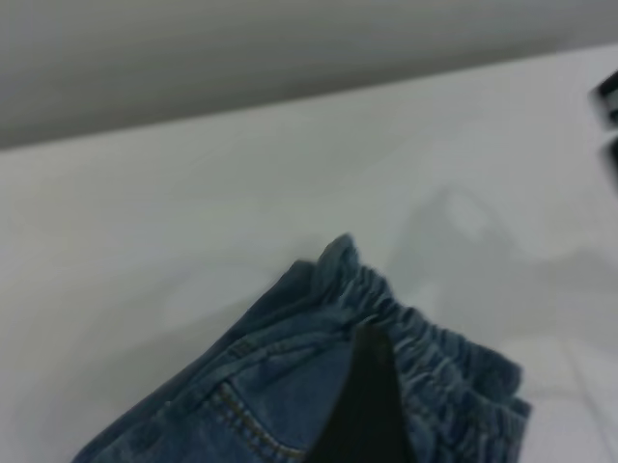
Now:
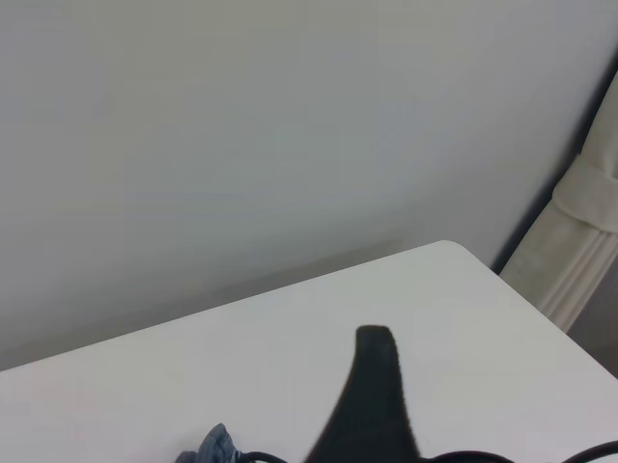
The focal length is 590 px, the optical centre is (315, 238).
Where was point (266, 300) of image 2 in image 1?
[394, 92]
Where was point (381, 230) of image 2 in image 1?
[538, 21]
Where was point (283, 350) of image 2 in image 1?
[413, 155]
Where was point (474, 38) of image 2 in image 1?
out of view
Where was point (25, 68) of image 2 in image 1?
out of view
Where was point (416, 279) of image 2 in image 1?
[581, 86]
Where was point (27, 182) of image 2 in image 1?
out of view
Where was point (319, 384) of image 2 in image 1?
[454, 199]
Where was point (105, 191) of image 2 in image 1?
out of view
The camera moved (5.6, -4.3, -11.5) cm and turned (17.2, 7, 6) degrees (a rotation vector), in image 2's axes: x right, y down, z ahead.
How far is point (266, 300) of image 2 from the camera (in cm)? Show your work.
Same point in image 1: (394, 92)
Lens distortion: small
Corrected for the turn = (394, 92) rotated by (-17.2, -7, -6) degrees = (314, 269)
Parallax in x = 314 - 266 = 48 px
Pixels from centre = 314 - 315 = -1 px
Depth = (focal length * move right - pixels from centre * move ahead) / parallax = (590 * 5.6 - (-1) * (-11.5)) / 48 = (3304 - 11.5) / 48 = 3292.5 / 48 = 68.6 cm
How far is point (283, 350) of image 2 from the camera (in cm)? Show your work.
Same point in image 1: (413, 155)
Lens distortion: small
Corrected for the turn = (413, 155) rotated by (-17.2, -7, -6) degrees = (340, 327)
Parallax in x = 340 - 283 = 57 px
Pixels from centre = 340 - 315 = 25 px
Depth = (focal length * move right - pixels from centre * move ahead) / parallax = (590 * 5.6 - 25 * (-11.5)) / 57 = (3304 - (-287.5)) / 57 = 3591.5 / 57 = 63.0 cm
